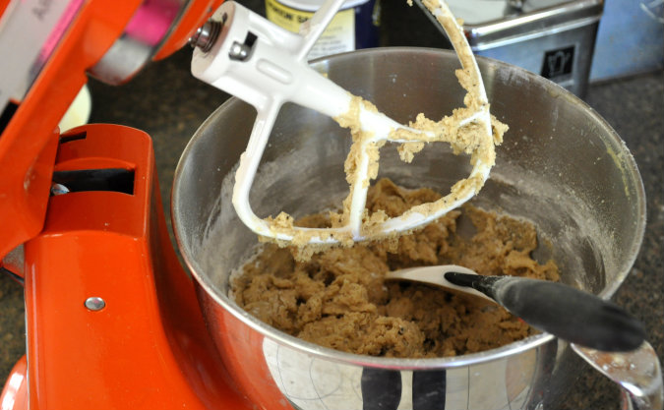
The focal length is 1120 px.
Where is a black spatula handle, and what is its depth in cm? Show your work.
Location: (561, 310)
Endpoints: (449, 272), (643, 339)
Size in pixels = √((643 − 449)² + (339 − 272)²) = 205 px
True size ≈ 8.4 cm
Depth = focal length × true size ÷ size in pixels = 1120 × 8.4 ÷ 205 = 45.9 cm
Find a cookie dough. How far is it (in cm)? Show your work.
Location: (394, 307)
Endpoints: (235, 298), (557, 268)
Size in pixels = √((557 − 235)² + (298 − 268)²) = 323 px
True size ≈ 18.0 cm
Depth = focal length × true size ÷ size in pixels = 1120 × 18.0 ÷ 323 = 62.4 cm
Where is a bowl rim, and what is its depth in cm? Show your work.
Location: (403, 361)
Endpoints: (191, 270), (643, 192)
Size in pixels = √((643 − 191)² + (270 − 192)²) = 459 px
True size ≈ 20.1 cm
Depth = focal length × true size ÷ size in pixels = 1120 × 20.1 ÷ 459 = 49.0 cm
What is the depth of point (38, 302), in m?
0.534
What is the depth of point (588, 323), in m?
0.446
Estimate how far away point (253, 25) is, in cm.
48.4
